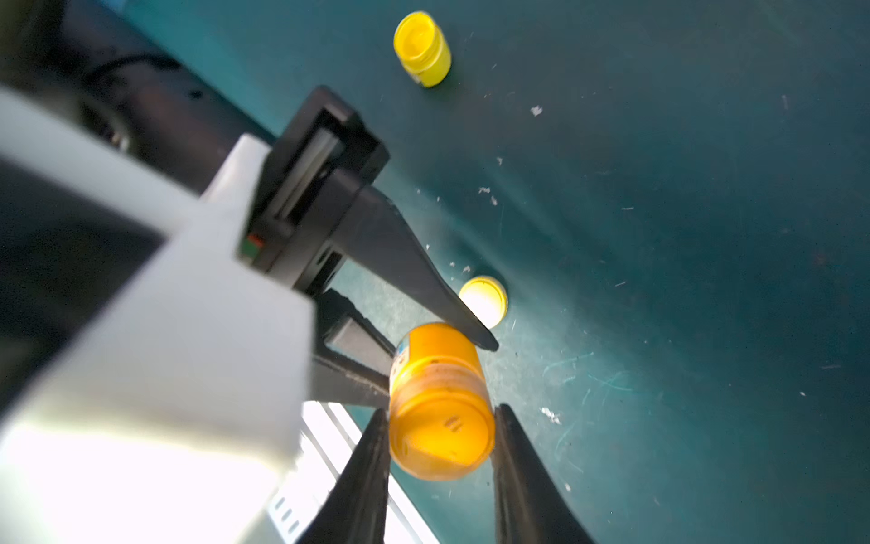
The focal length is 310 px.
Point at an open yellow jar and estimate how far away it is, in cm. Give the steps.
Pixel: (421, 49)
Edges: (400, 61), (445, 38)
Span in pixels = sqrt((445 - 400)^2 + (61 - 38)^2) = 51 px
Real span ≈ 3.4 cm
Depth = focal length * real span / span in pixels = 310 * 3.4 / 51 = 20.7 cm
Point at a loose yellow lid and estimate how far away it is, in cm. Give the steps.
Pixel: (485, 299)
Edges: (470, 279), (505, 317)
Span in pixels = sqrt((505 - 470)^2 + (317 - 279)^2) = 52 px
Real span ≈ 3.3 cm
Depth = focal length * real span / span in pixels = 310 * 3.3 / 52 = 19.7 cm
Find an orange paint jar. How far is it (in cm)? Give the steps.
Pixel: (435, 362)
Edges: (389, 404), (490, 400)
Span in pixels = sqrt((490 - 389)^2 + (404 - 400)^2) = 101 px
Real span ≈ 2.9 cm
Depth = focal length * real span / span in pixels = 310 * 2.9 / 101 = 8.9 cm
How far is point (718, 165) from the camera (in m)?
0.173
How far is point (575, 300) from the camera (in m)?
0.198
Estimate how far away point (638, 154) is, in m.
0.187
